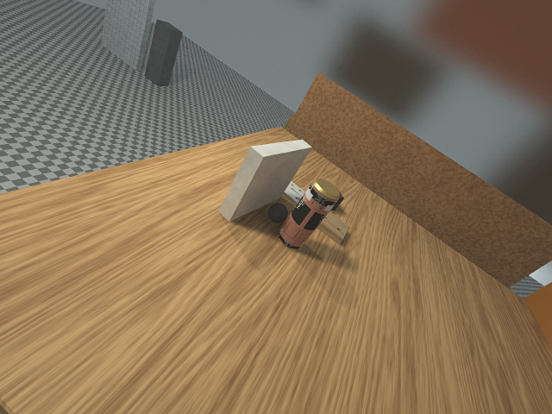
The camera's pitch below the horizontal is 31 deg.
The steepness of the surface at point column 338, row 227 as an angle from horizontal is 1 deg.
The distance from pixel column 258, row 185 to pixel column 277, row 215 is 79 mm.
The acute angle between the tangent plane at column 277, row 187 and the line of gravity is 0 deg.
